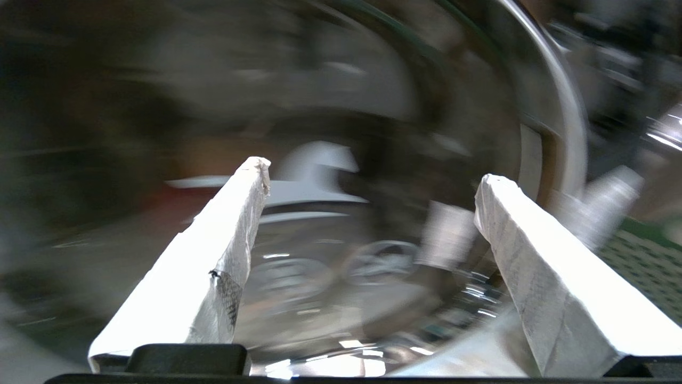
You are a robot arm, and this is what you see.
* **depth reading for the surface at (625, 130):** 58.5cm.
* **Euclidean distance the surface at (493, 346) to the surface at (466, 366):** 7.9cm.
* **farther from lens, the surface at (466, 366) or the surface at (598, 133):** The surface at (466, 366).
